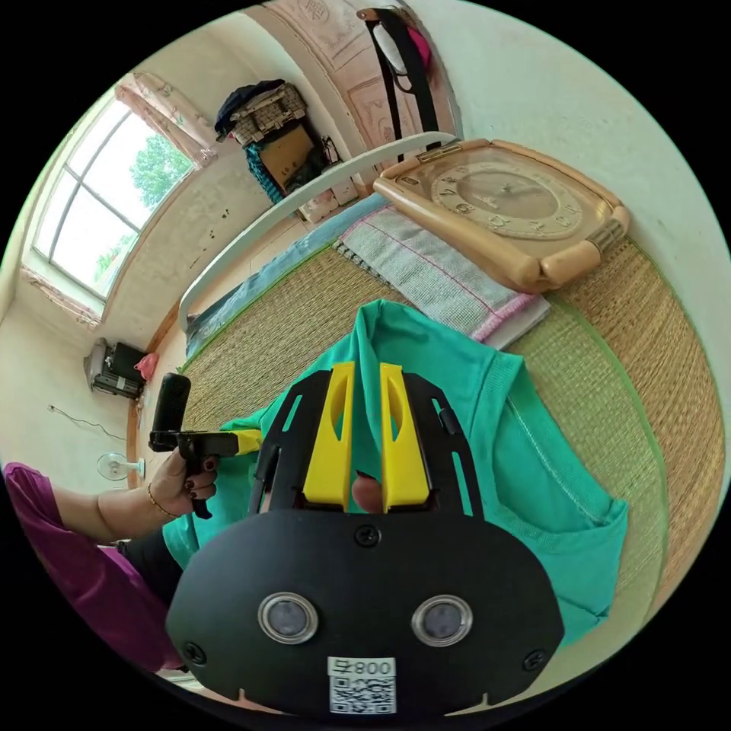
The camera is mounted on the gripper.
| the spot at pixel (368, 269) distance from lens (centimetres) | 29.6 |
| estimated depth of the spot at pixel (333, 343) (centimetres) | 27.7 |
| the spot at pixel (525, 396) depth (centimetres) | 17.0 |
| depth reading for the spot at pixel (269, 241) (centimetres) | 149.5 |
| measured distance the spot at pixel (333, 343) to the spot at pixel (525, 396) (centimetres) | 23.2 |
| depth of the spot at pixel (279, 349) (centimetres) | 31.0 |
| distance from camera to the spot at pixel (371, 323) (centimetres) | 23.0 |
| point-to-point distance the spot at pixel (371, 323)–the spot at pixel (279, 349) (centimetres) | 16.3 |
